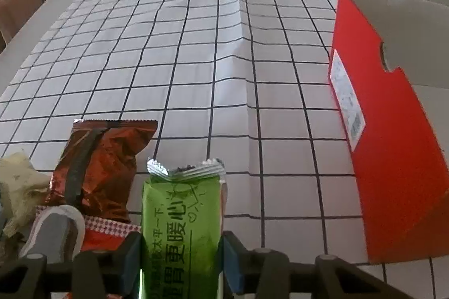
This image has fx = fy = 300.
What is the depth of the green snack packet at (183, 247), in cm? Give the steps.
True size ≈ 3.2 cm
Opposite edges: (142, 247), (220, 247)
Size in the image = 220 - 142 = 78 px
Depth = focal length × true size / size in the image = 300 × 3.2 / 78 = 12.3 cm
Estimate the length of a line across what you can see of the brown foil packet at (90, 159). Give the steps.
True size ≈ 6.2 cm
Opposite edges: (63, 151), (136, 173)
Size in the image = √((136 - 63)² + (173 - 151)²) = 76 px
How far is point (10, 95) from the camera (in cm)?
37.3
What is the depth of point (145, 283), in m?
0.117
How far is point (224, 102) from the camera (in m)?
0.287
